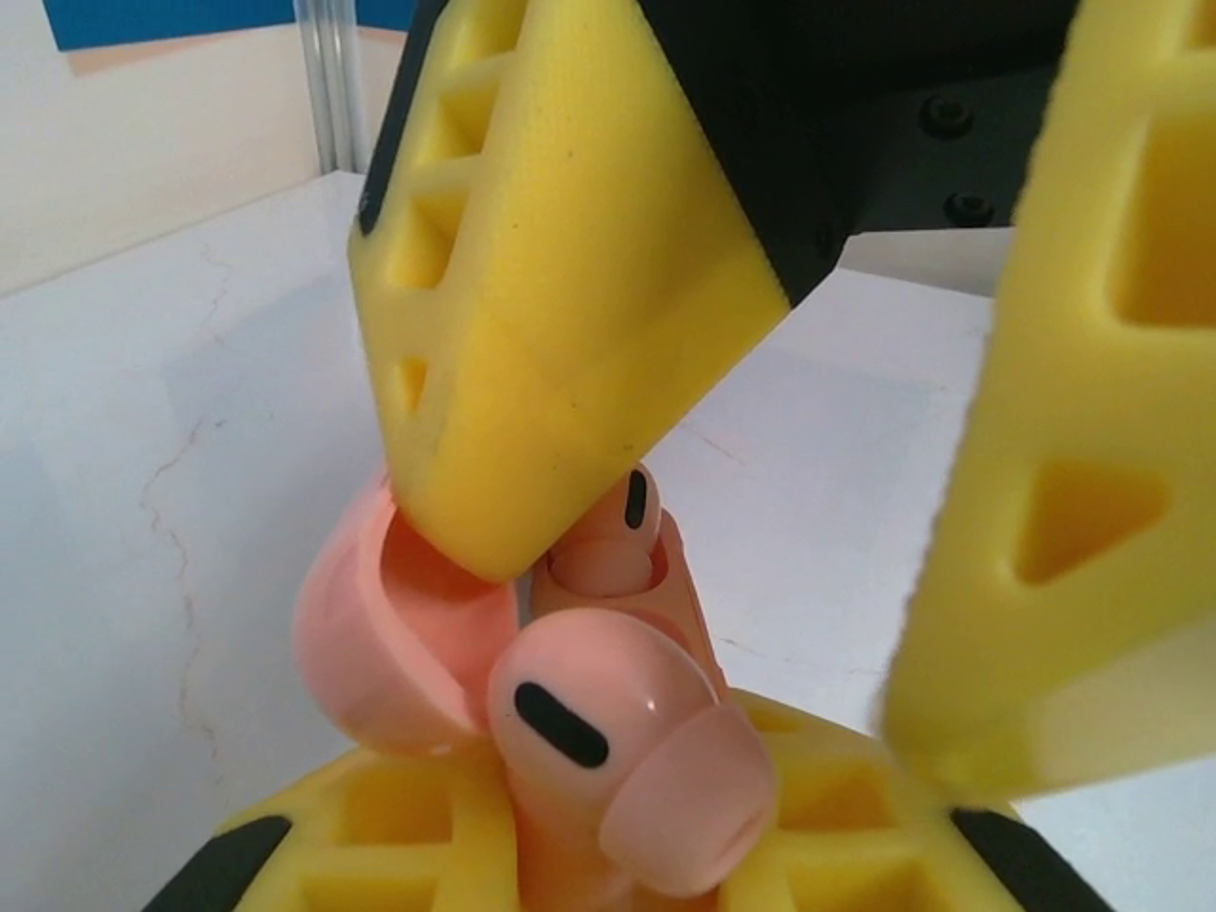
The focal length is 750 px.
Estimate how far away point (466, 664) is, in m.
0.063
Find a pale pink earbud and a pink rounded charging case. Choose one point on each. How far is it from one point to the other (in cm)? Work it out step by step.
Pale pink earbud: pixel (643, 778), depth: about 4.9 cm
Pink rounded charging case: pixel (399, 635), depth: about 6.0 cm
Difference in the image plane: about 2.0 cm
Depth difference = 6.0 - 4.9 = 1.1 cm
Distance = sqrt(difference in the image plane^2 + depth difference^2) = sqrt(2.0^2 + 1.1^2) = 2.3 cm
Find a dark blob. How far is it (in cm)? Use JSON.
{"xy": [576, 740], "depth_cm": 5.1}
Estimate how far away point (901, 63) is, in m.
0.090
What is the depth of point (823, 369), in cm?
49.0
